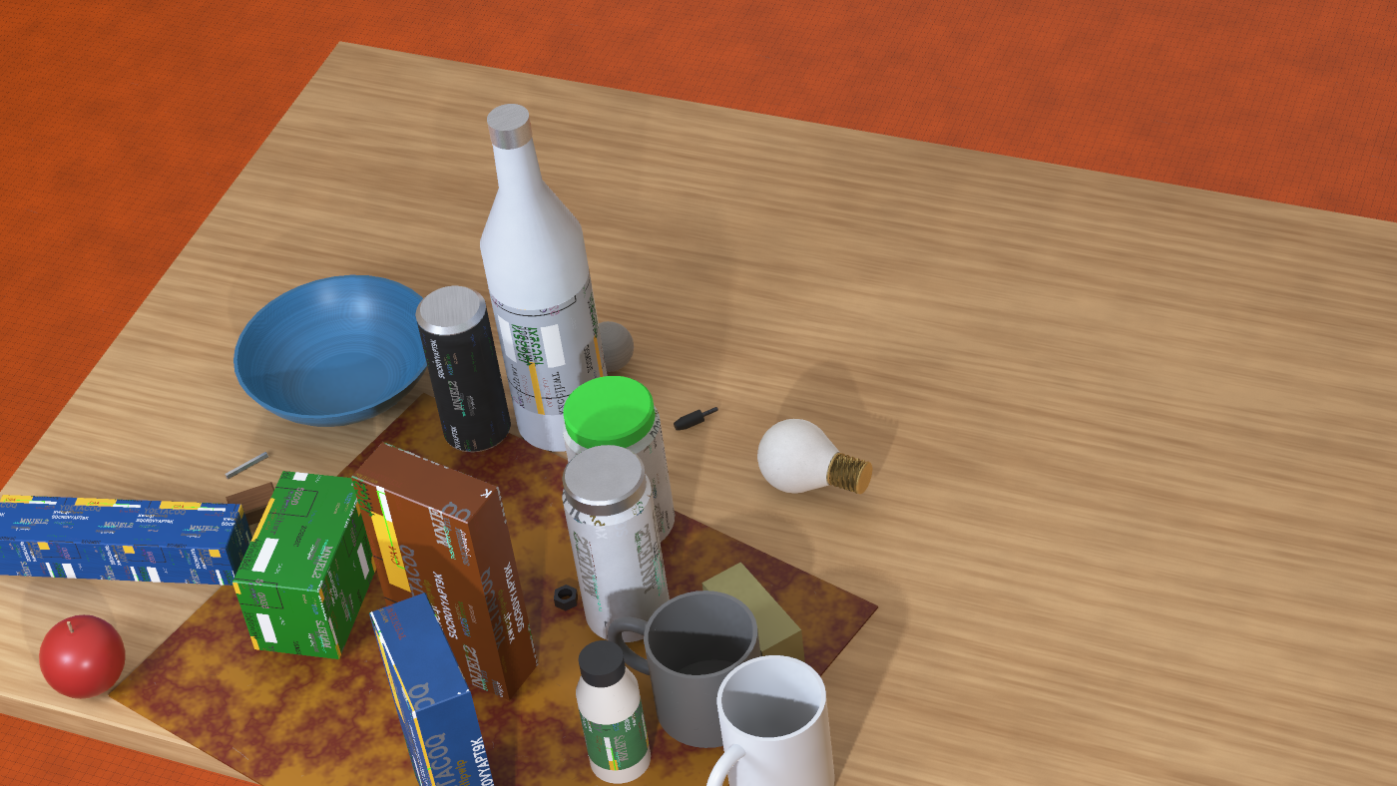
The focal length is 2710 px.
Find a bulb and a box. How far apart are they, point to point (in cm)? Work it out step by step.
Bulb: at (808, 460), depth ~ 200.0 cm
Box: at (305, 568), depth ~ 192.7 cm
Difference across the image ~ 36.9 cm
Depth difference = 200.0 - 192.7 = 7.3 cm
Total distance = sqrt(difference across the image**2 + depth difference**2) = sqrt(36.9**2 + 7.3**2) = 37.6 cm
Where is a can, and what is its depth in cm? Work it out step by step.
Pixel: (463, 368)
Edges: (430, 376), (497, 361)
Size in the image = sqrt((497 - 430)**2 + (376 - 361)**2) = 69 px
Physical size ~ 5.1 cm
Depth = focal length * physical size / size in the image = 2710 * 5.1 / 69 = 200.3 cm
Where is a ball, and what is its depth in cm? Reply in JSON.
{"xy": [616, 345], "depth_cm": 212.4}
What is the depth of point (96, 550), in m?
2.018
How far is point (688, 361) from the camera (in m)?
2.151
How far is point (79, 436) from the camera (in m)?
2.160
